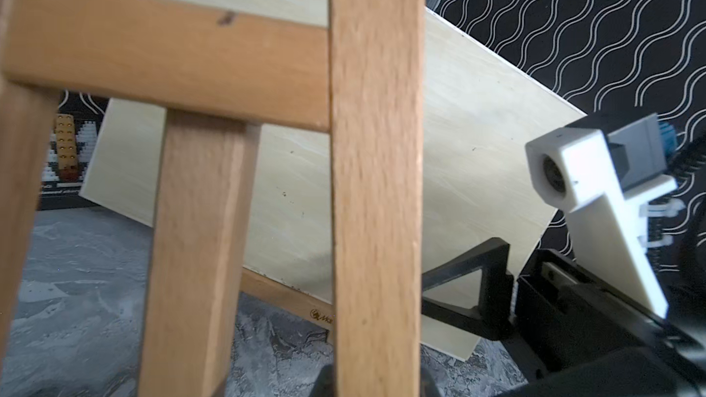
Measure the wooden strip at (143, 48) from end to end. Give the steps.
Real span ~ 6.8 cm
Opposite edges: (9, 25), (327, 81)
Span in pixels = sqrt((327 - 9)**2 + (81 - 25)**2) = 323 px
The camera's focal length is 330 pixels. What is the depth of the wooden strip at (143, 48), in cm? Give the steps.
Depth = focal length * real span / span in pixels = 330 * 6.8 / 323 = 6.9 cm
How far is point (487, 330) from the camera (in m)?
0.22
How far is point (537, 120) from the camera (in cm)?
34.0
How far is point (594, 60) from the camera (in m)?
0.60
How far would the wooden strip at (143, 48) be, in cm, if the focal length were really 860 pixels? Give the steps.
Depth = focal length * real span / span in pixels = 860 * 6.8 / 323 = 18.1 cm
